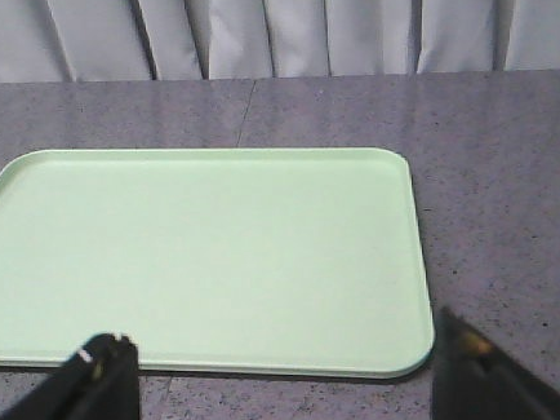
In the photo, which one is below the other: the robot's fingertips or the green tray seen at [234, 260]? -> The robot's fingertips
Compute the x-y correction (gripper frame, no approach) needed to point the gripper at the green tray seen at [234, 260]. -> Left 0.031 m, down 0.140 m
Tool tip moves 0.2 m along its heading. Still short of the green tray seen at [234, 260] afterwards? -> Yes
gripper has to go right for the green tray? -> No
